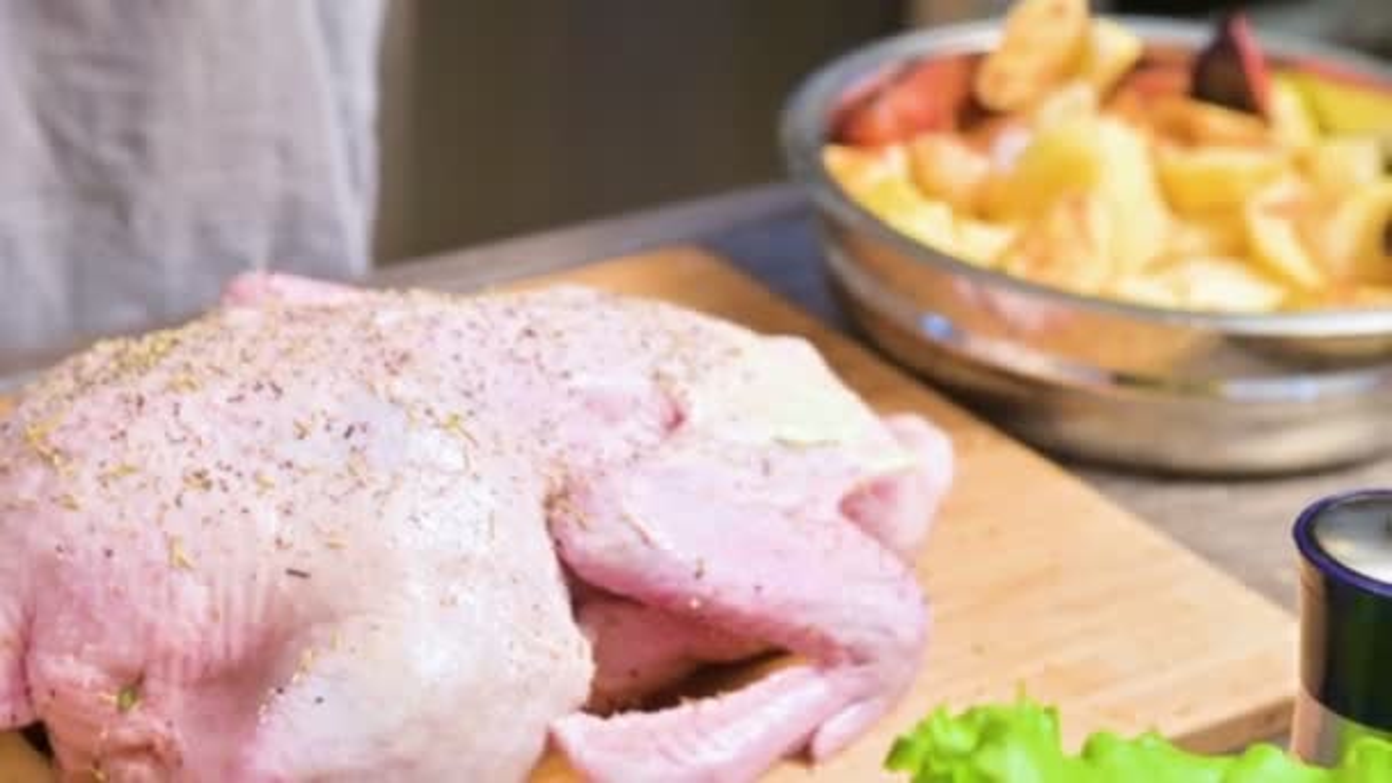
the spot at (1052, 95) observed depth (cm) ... 105.7
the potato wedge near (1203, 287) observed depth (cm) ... 98.2
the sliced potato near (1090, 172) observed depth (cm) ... 99.9
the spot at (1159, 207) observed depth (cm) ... 101.5
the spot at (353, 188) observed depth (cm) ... 107.6
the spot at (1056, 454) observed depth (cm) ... 99.9
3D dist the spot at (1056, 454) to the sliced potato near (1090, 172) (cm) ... 9.2
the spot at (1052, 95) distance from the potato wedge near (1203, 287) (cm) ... 10.9
